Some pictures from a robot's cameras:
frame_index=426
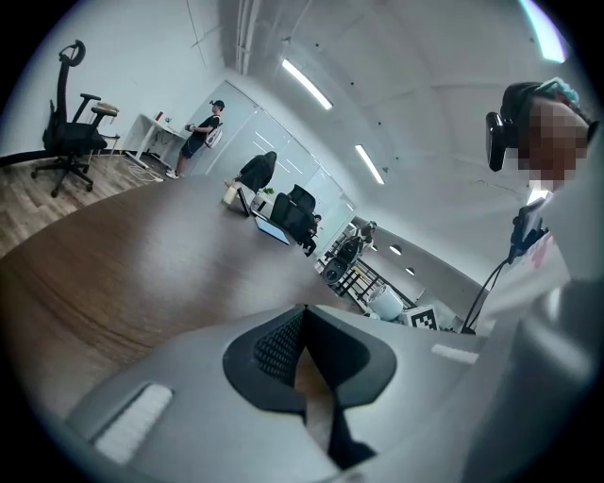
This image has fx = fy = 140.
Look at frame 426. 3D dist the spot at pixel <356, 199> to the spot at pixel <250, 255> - 5.0 m
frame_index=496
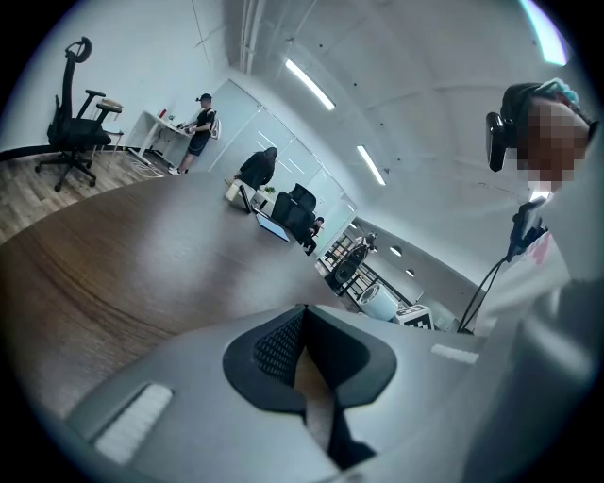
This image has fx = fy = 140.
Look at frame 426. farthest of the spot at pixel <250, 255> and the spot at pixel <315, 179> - the spot at pixel <315, 179>
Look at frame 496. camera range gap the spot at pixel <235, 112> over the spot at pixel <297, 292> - 2.1 m
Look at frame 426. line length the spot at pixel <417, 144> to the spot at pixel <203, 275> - 4.0 m
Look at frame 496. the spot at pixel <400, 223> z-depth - 3.6 m
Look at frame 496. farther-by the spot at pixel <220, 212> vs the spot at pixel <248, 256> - 0.1 m
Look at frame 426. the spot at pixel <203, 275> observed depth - 0.2 m
